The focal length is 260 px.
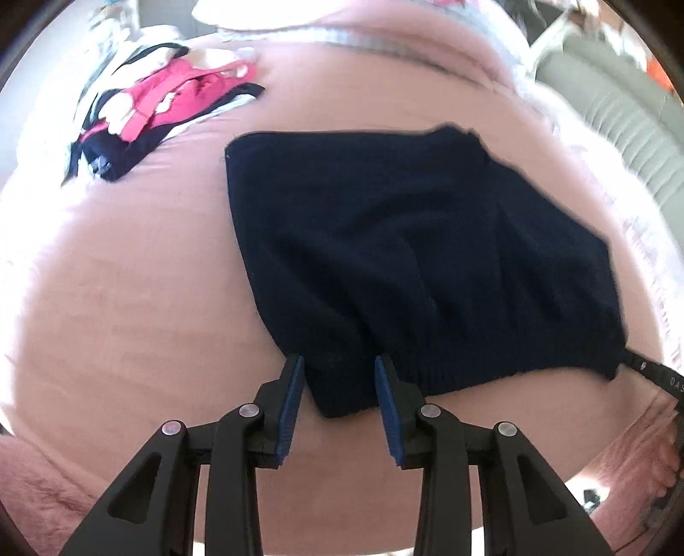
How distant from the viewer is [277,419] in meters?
0.072

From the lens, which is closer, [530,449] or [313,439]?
[530,449]

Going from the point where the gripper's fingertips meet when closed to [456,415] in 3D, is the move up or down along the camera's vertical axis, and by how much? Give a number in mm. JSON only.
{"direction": "down", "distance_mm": 37}

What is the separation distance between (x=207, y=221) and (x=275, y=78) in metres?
0.333

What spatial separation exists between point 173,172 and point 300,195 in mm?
137

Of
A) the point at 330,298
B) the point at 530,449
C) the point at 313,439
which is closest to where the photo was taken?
the point at 530,449

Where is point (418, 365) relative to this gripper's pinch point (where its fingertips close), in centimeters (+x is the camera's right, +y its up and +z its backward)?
(4.4, -0.6, -0.4)

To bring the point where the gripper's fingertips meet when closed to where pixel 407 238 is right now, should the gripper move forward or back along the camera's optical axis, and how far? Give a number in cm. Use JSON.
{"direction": "forward", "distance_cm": 3.4}

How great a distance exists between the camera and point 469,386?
5.32 inches

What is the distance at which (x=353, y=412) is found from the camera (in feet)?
0.410

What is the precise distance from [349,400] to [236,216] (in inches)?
5.31

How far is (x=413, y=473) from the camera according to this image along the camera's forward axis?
11.3cm

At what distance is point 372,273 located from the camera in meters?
0.143

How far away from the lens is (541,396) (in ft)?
0.444

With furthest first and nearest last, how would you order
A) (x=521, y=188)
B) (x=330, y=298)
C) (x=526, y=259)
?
(x=521, y=188) > (x=526, y=259) > (x=330, y=298)

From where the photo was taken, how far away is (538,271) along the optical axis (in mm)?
168

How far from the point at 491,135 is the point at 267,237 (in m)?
0.379

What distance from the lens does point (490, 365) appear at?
0.139 meters

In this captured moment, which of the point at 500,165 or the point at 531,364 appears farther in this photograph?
the point at 500,165

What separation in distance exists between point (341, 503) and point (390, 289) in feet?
0.394

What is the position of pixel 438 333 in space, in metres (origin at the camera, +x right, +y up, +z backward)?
(0.058, -0.024, -0.142)

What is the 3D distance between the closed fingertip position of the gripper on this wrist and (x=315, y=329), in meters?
0.019

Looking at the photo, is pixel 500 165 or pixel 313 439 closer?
pixel 313 439

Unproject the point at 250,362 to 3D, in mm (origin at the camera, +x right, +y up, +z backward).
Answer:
(-47, -38, -133)

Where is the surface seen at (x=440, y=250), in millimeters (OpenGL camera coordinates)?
(69, 27, -166)

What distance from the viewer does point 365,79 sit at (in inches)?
13.45

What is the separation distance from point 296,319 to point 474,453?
0.104 meters
